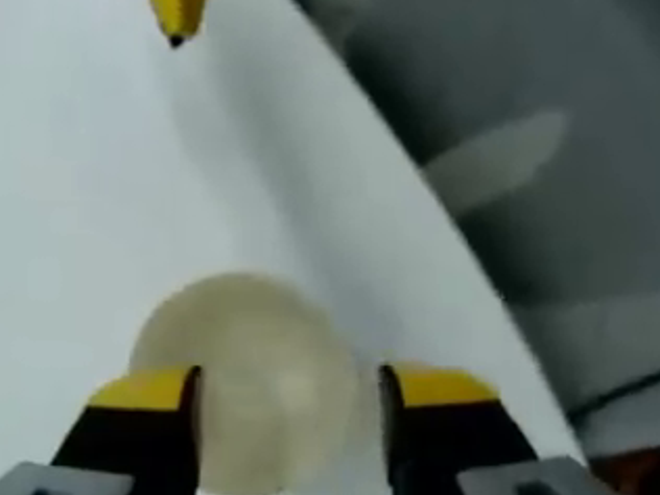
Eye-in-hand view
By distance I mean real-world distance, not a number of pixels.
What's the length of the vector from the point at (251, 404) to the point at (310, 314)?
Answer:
approx. 3.4 centimetres
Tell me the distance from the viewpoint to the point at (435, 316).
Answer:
approx. 24.6 centimetres
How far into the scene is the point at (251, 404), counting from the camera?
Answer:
approx. 13.1 centimetres
